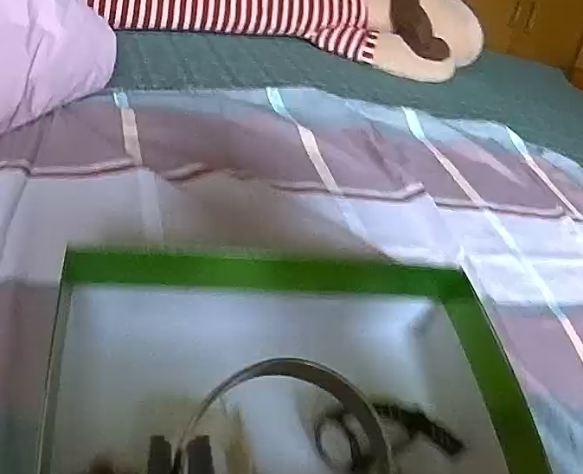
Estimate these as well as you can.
camera distance: pixel 131,144 less than pixel 138,70?
yes
Estimate the camera's range to pixel 154,154. Answer in millimeters. Use a full sentence.
Pixel 154,154 lies at roughly 536 mm from the camera.
How far away from the viewer does pixel 571,236 sit, in millimeters? Use a full sentence.
From the lens, pixel 571,236 is about 639 mm away.
What's the depth of pixel 242,136 in this frame, in millimeters? Use a full sentence.
The scene depth at pixel 242,136 is 608 mm.
Which sits closer to the camera, pixel 55,91 or pixel 166,106, in this frame? Use a full sentence.
Comparing pixel 55,91 with pixel 166,106, the nearer to the camera is pixel 55,91.
Could you tell me how far apart pixel 55,91 and pixel 138,70 really are, in millimeters? Use a full sentence.
As the crow flies, pixel 55,91 to pixel 138,70 is 195 mm.
